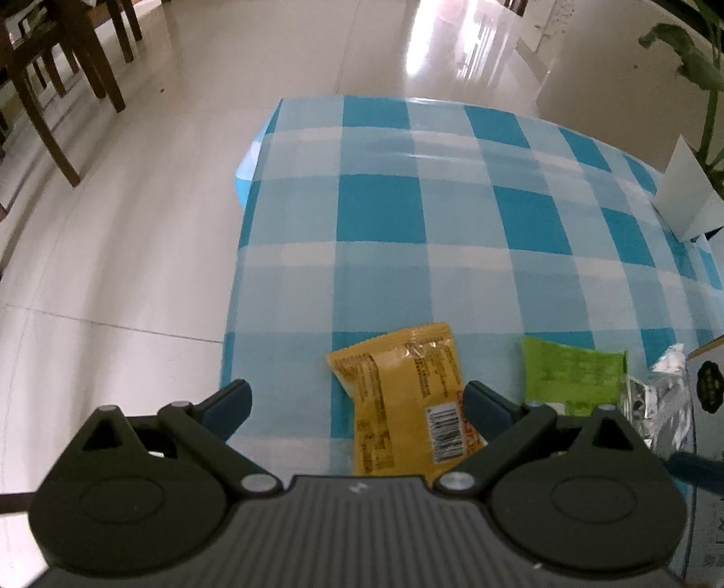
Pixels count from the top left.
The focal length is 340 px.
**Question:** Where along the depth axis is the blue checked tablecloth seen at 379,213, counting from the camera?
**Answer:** 20.4cm

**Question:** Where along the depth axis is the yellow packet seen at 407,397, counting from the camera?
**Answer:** 14.5cm

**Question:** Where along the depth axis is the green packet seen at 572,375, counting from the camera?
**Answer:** 16.0cm

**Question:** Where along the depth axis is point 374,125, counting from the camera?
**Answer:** 23.9cm

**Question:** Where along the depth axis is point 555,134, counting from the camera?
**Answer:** 26.6cm

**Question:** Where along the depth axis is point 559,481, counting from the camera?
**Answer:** 5.4cm

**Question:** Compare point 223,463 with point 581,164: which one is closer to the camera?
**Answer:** Point 223,463

